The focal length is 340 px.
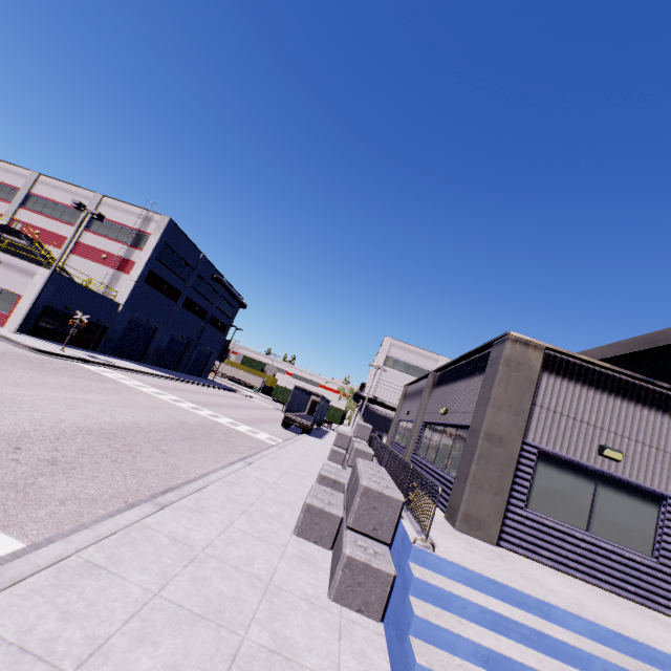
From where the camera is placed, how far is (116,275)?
33.2 meters

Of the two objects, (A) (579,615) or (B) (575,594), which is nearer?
(A) (579,615)

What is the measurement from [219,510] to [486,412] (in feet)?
22.2

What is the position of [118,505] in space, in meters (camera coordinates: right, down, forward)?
(-4.27, 3.36, 6.62)

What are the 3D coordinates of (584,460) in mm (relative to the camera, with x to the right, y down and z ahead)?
(6117, 3078, 8242)

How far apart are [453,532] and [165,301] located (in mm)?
38943

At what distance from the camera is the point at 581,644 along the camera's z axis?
4867 millimetres

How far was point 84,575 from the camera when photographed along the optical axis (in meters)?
4.17

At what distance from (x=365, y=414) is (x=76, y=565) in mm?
41865

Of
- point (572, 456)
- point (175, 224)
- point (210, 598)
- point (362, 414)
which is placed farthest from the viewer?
point (362, 414)

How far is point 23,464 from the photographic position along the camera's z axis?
266 inches

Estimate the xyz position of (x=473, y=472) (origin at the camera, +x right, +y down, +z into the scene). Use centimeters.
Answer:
(332, 329, 808)

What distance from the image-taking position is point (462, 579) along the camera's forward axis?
541 centimetres

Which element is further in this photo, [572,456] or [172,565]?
[572,456]

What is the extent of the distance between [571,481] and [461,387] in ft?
14.0

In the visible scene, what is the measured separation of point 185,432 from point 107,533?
10114 mm

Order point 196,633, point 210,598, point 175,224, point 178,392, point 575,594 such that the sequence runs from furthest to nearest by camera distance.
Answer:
point 175,224, point 178,392, point 575,594, point 210,598, point 196,633

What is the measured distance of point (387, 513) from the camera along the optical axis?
687cm

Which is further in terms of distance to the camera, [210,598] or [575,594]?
[575,594]

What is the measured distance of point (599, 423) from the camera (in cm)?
843

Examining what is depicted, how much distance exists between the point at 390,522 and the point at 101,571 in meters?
4.90

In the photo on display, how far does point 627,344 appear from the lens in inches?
598

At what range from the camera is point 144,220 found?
113 ft
